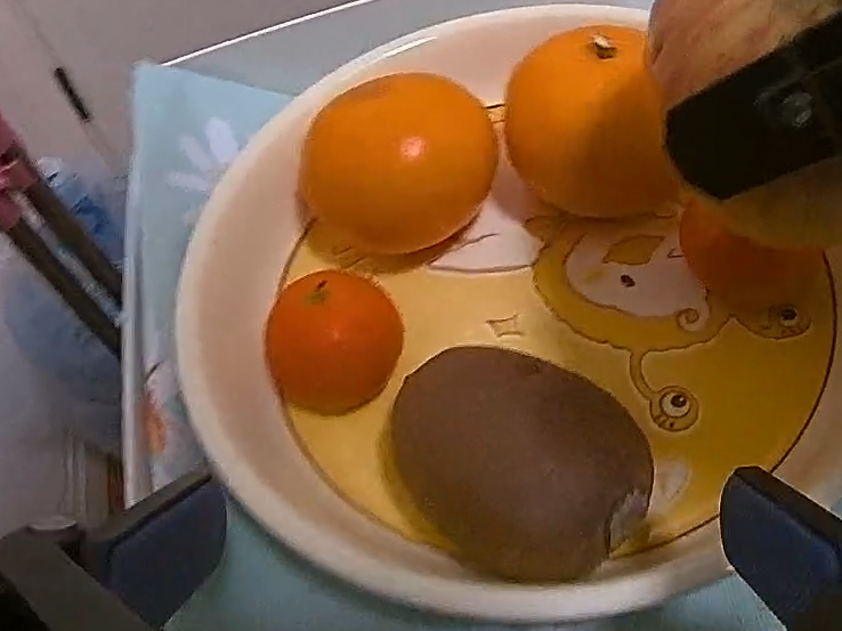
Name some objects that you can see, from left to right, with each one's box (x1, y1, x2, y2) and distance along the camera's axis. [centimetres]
1. orange fruit: [264, 270, 404, 414], 21.4 cm
2. orange fruit: [299, 72, 499, 256], 23.1 cm
3. brown kiwi: [390, 347, 654, 582], 17.4 cm
4. orange fruit: [504, 25, 679, 219], 22.6 cm
5. orange fruit: [679, 199, 821, 312], 22.7 cm

